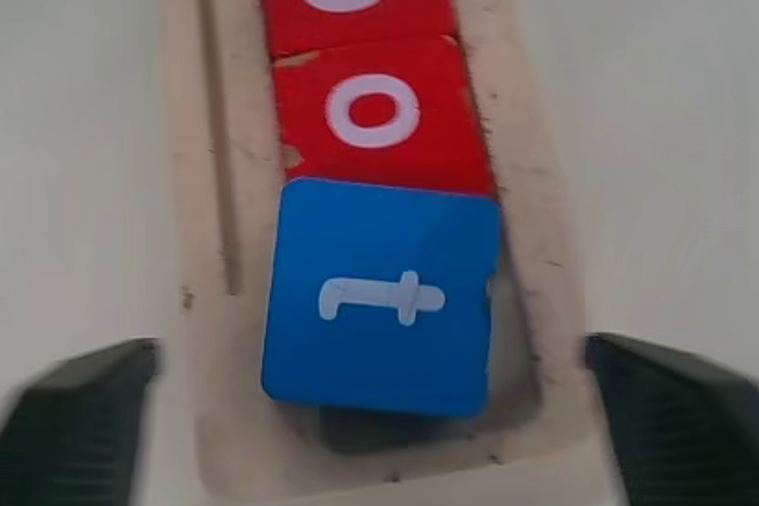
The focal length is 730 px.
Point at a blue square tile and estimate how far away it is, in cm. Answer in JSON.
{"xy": [379, 327], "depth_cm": 10.2}
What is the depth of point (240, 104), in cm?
13.2
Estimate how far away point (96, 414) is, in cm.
7.6
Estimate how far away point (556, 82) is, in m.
0.133
